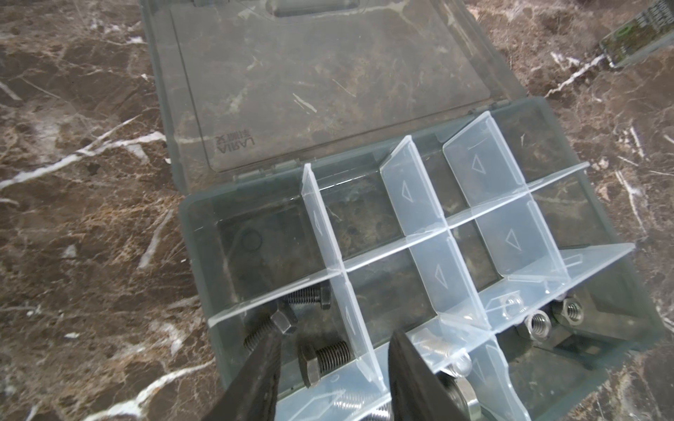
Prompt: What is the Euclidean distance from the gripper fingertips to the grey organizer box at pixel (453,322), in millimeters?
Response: 117 mm

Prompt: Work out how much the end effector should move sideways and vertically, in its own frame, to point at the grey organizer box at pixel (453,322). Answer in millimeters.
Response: right: 87 mm and down: 56 mm

